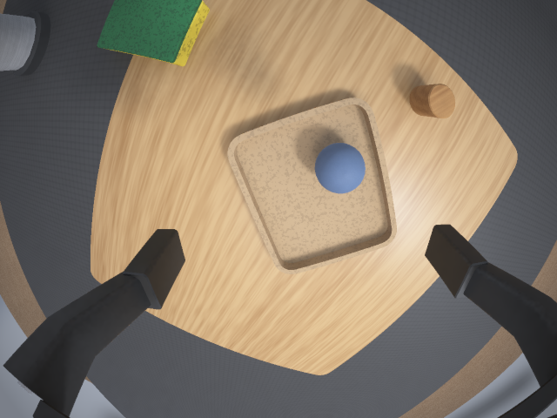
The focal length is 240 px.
Q: So how far away from us is the ball at (339, 168) in this picture? Use millimetres.
A: 163 mm
Q: Estimate depth: the tray at (295, 192). Use millimetres.
A: 213 mm
Q: In terms of depth, which comes first from the camera: the spot at (410, 135) or the cylinder at (432, 100)?
A: the cylinder at (432, 100)
Q: Which sits in front relative to the camera, the spot at (322, 205) or the spot at (344, 58)?
A: the spot at (344, 58)
Q: Checking: how far is the ball at (339, 168) from the sponge at (154, 28)? Use millimetres.
A: 184 mm
Q: Judging by depth only, is the spot at (122, 209) nearer to the viewer than the sponge at (154, 28)?
A: no
Q: Roughly how far is the tray at (295, 192) from the spot at (322, 205) in the actual scene? Use millimetres.
A: 28 mm
